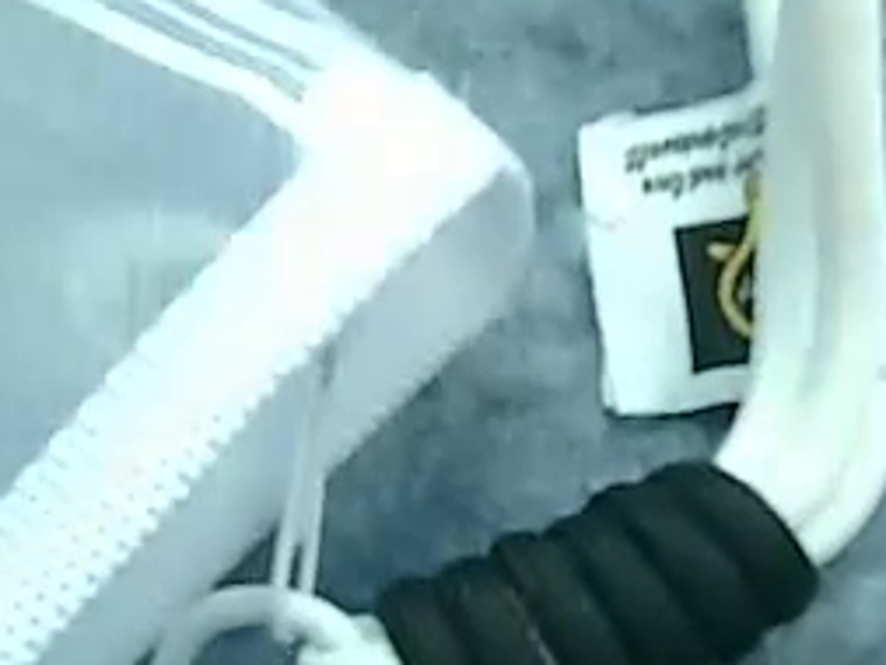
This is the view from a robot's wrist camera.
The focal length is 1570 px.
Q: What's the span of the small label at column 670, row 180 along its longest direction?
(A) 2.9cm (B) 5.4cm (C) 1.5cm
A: (A)
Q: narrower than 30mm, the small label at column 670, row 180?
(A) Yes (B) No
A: (A)
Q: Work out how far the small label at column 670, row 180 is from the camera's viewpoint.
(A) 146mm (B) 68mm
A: (A)
